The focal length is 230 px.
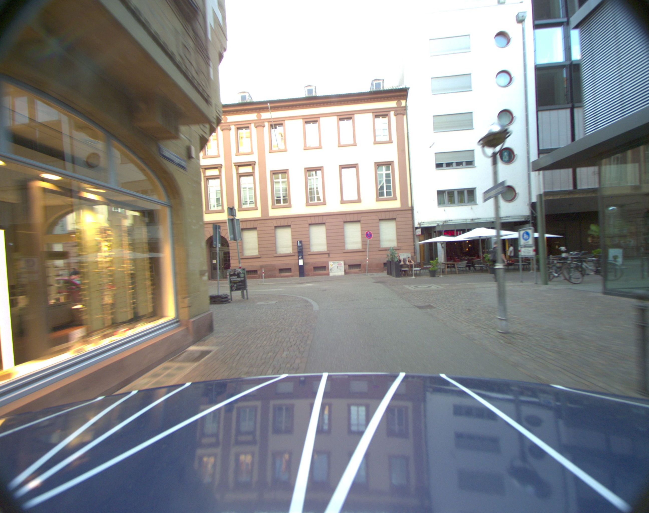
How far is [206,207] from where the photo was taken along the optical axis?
18.2 m

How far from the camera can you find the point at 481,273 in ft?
48.1

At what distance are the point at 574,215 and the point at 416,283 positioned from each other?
15788mm

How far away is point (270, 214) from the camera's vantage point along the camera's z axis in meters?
17.9

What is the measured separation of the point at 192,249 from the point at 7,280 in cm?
222

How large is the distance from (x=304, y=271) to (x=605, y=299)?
48.2 feet

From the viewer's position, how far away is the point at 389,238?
58.0 feet

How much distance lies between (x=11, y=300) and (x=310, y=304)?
6390 millimetres

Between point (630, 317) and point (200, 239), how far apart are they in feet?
29.9

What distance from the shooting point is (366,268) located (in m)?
17.5

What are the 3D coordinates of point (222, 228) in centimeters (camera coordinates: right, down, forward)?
(-818, -241, 1806)

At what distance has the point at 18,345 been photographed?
7.88 ft

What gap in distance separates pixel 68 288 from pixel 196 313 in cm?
179

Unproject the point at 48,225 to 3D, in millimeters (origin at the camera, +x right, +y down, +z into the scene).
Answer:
(-7933, -967, 6516)

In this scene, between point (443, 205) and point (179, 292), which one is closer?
point (179, 292)

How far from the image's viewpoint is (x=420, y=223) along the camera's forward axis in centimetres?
1736

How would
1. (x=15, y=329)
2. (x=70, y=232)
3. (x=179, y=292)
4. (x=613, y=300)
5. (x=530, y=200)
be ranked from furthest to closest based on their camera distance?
(x=530, y=200), (x=613, y=300), (x=179, y=292), (x=70, y=232), (x=15, y=329)

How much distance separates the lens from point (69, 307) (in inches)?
114

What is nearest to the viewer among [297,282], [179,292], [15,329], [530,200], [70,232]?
[15,329]

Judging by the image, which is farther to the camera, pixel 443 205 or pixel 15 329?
pixel 443 205

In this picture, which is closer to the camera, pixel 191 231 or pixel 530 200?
pixel 191 231

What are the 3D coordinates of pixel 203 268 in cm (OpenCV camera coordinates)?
(-256, 19, 476)

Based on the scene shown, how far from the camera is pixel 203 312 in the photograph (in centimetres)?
457
